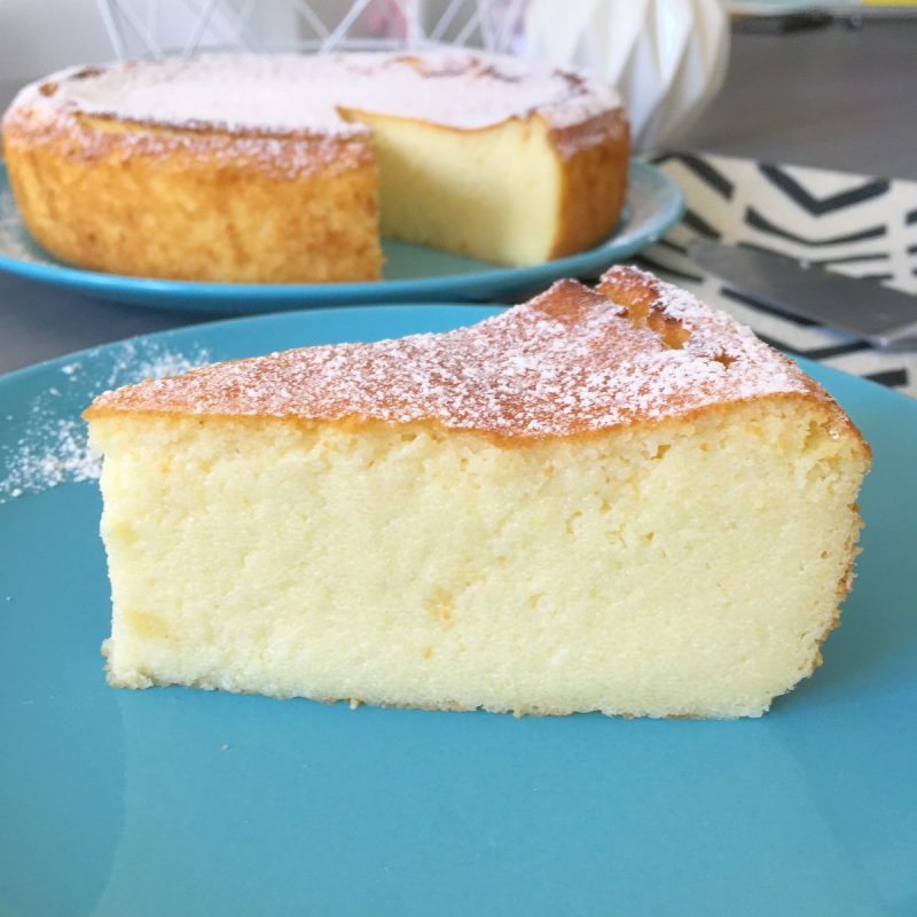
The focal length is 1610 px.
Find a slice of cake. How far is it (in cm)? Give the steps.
Pixel: (487, 514)
Edges: (103, 531), (854, 502)
Size in pixels = √((854 - 103)² + (531 - 502)²) = 752 px
Real size ≈ 10.5 cm
Distance = focal length × real size / size in pixels = 1610 × 10.5 / 752 = 22.5 cm
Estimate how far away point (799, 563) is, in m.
0.222
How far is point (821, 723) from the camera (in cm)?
22.1
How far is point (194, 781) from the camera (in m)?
0.211
